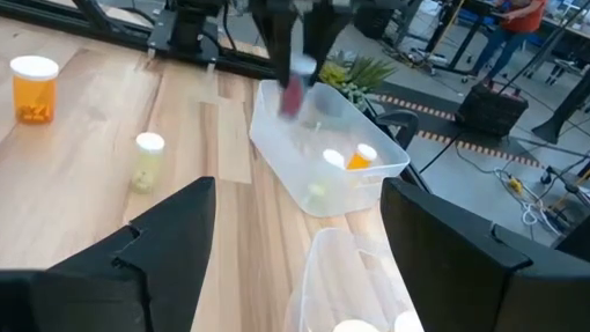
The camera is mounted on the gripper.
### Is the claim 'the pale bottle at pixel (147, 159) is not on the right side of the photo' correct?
yes

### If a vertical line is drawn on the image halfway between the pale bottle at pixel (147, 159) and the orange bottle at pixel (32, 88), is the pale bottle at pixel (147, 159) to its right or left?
right

